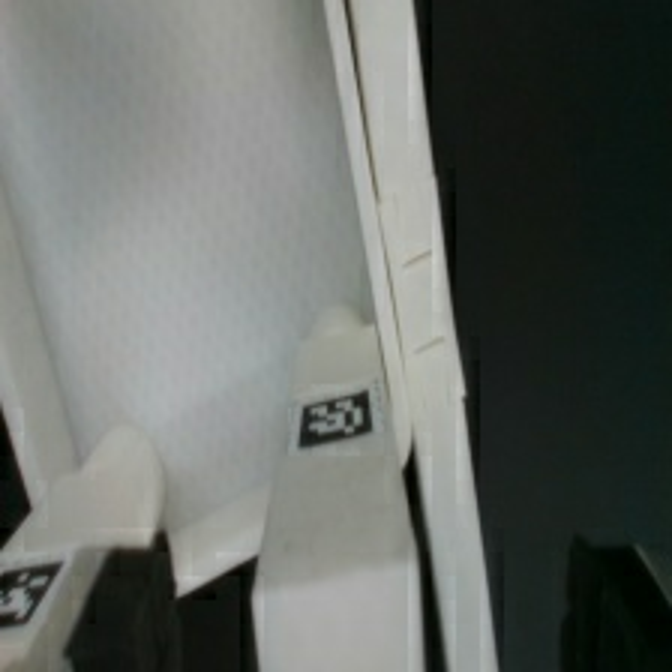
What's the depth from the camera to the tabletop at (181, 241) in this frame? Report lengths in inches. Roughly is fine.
8in.
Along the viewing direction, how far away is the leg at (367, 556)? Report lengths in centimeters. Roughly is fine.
9cm.
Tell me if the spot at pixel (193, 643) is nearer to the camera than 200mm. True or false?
False.
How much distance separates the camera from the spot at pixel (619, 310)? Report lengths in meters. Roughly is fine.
0.21m.
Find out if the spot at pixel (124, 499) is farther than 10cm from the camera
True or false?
True.
